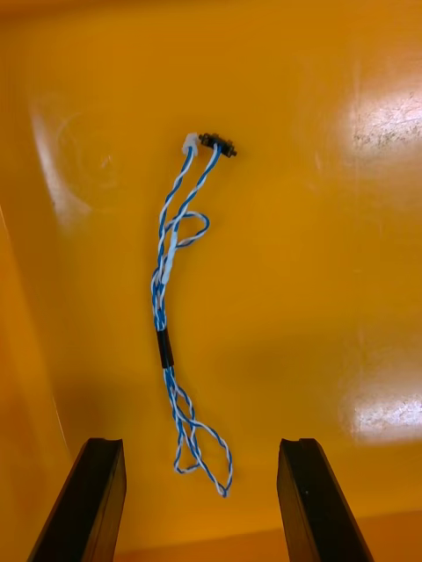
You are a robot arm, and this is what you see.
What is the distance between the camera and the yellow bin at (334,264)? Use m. 0.158 m.
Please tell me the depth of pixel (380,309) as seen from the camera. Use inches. 6.5 in.
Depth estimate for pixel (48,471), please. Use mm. 162 mm.
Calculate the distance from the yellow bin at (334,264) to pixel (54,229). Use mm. 125 mm.
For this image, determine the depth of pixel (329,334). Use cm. 16.7 cm.
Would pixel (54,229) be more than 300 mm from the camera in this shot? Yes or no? No.
